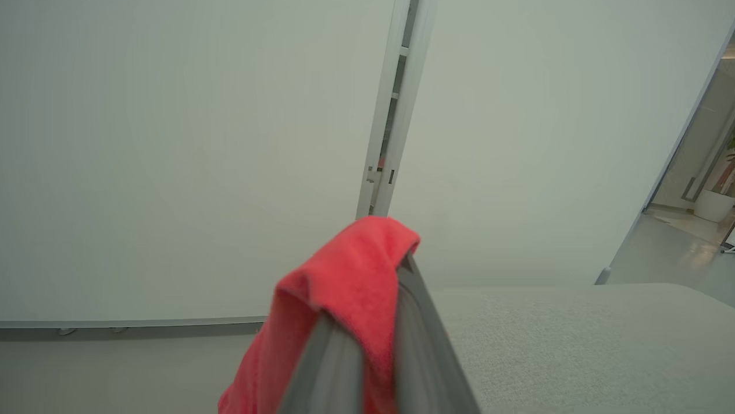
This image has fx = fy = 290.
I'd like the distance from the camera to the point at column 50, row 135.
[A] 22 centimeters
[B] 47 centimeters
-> [B] 47 centimeters
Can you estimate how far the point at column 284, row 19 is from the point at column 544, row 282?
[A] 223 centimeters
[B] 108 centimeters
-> [B] 108 centimeters
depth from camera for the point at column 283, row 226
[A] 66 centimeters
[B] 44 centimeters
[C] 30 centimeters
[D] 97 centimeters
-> [A] 66 centimeters
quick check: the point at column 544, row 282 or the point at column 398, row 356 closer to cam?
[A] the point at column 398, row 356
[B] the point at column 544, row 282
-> [A] the point at column 398, row 356
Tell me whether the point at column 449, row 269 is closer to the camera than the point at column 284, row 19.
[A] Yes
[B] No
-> [B] No
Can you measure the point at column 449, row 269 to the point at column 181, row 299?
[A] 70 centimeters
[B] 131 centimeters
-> [A] 70 centimeters
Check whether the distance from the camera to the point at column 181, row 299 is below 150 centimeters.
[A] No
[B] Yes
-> [B] Yes
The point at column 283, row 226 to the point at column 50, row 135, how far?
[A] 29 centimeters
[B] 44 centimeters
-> [B] 44 centimeters
